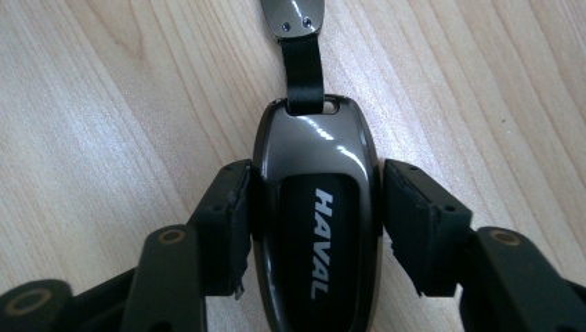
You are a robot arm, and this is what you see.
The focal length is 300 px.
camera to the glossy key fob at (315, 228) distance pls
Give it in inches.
3.3 in.
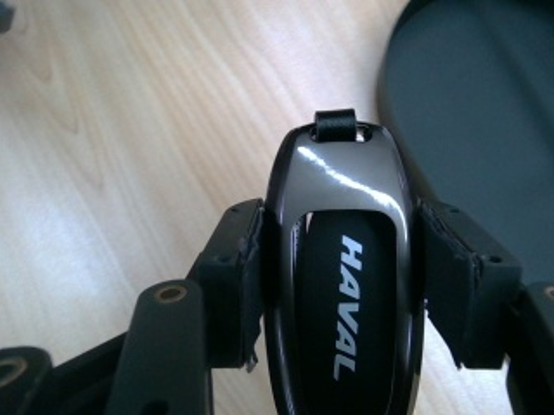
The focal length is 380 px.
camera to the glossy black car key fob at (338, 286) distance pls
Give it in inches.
3.3 in.
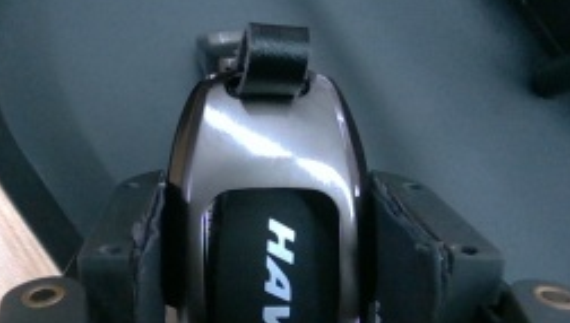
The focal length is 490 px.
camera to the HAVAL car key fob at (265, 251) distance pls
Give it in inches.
3.3 in.
